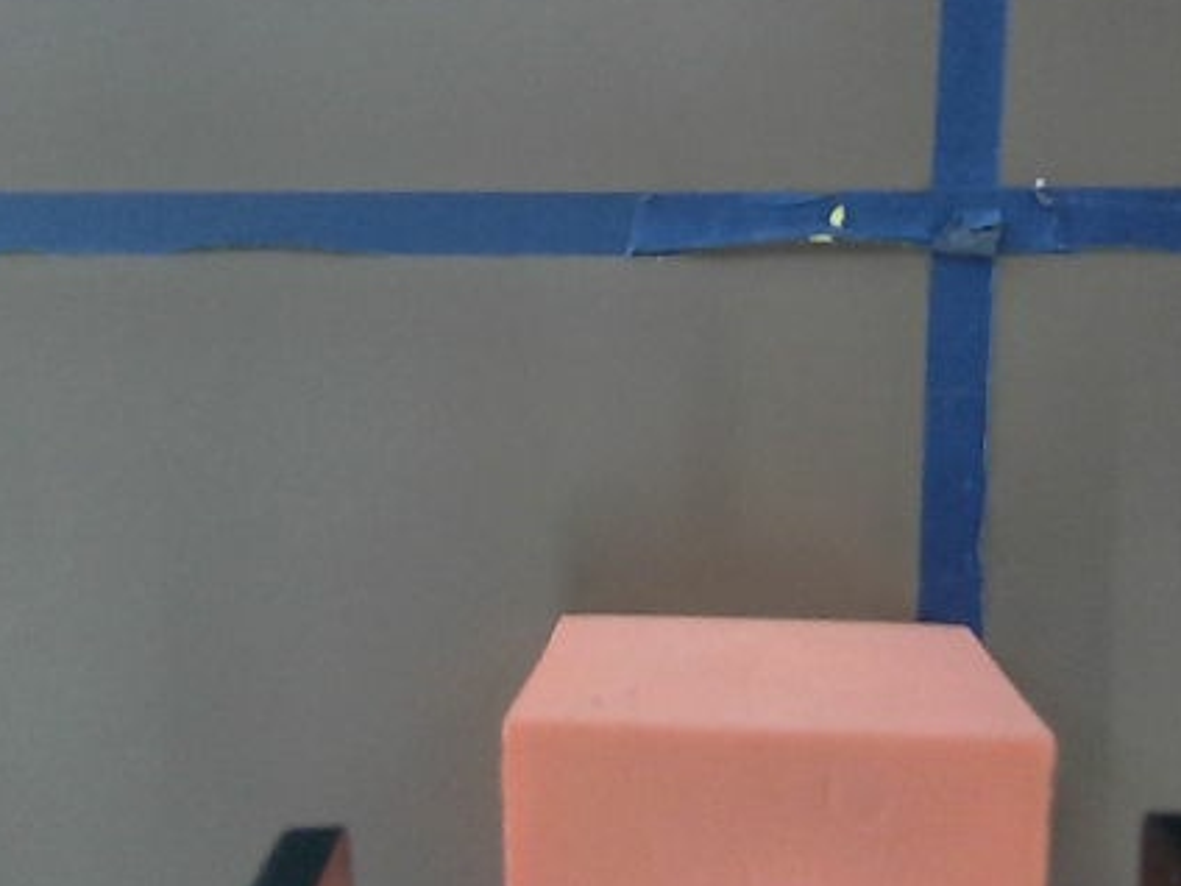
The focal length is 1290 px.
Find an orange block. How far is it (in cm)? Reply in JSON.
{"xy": [781, 826], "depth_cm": 13.9}
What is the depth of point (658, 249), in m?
0.199
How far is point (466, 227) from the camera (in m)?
0.201
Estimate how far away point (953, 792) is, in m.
0.138
